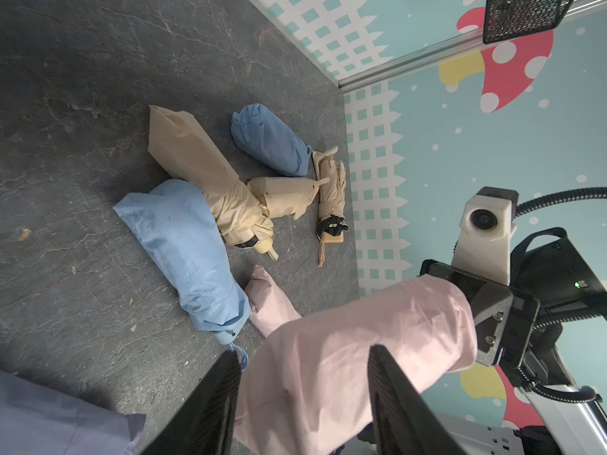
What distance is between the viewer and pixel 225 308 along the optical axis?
275mm

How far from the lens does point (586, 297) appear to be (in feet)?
0.807

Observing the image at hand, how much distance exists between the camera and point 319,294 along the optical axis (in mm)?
568

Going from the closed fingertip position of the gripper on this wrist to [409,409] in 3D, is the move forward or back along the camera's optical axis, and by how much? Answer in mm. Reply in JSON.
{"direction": "back", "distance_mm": 30}

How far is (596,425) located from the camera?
0.997ft

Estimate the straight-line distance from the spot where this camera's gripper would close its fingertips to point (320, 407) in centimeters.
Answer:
2.9

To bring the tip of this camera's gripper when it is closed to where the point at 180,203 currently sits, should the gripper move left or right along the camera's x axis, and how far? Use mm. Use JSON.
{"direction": "left", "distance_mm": 113}

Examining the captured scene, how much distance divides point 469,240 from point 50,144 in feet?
1.201

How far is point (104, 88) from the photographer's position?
22.5cm

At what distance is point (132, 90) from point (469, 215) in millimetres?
345

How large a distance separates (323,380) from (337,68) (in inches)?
31.14

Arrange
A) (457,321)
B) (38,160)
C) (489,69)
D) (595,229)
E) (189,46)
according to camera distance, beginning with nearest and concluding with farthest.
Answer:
(457,321) < (38,160) < (189,46) < (595,229) < (489,69)

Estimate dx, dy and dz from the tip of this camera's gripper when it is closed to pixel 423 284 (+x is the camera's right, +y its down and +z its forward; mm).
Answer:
(84, -11, 82)

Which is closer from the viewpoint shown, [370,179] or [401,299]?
[401,299]

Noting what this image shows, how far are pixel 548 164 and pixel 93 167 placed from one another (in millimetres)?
846

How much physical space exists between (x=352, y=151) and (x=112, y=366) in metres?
0.767

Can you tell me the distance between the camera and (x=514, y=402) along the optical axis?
672 mm

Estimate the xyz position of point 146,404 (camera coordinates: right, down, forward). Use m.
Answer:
(-0.151, 0.159, 0.246)

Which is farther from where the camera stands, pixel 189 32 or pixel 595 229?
pixel 595 229

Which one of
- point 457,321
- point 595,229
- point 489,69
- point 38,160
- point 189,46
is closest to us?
point 457,321

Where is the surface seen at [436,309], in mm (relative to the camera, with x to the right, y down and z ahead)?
(84, 49, 163)

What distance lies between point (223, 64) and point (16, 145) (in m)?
0.256

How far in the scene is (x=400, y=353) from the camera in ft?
0.468

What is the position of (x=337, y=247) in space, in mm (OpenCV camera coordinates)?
(92, 50, 680)

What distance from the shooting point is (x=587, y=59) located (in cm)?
54.9

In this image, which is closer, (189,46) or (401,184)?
(189,46)

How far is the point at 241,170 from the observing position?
0.374 m
